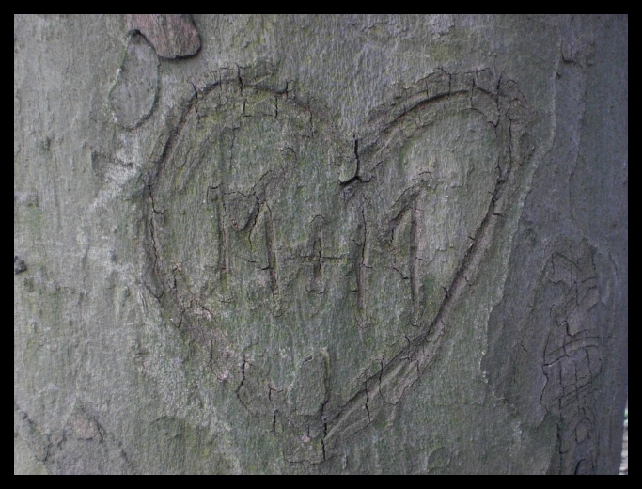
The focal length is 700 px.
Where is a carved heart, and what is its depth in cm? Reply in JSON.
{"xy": [329, 240], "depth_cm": 42.5}
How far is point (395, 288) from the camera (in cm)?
43.1
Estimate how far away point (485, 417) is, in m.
0.439
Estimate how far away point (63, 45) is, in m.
0.421
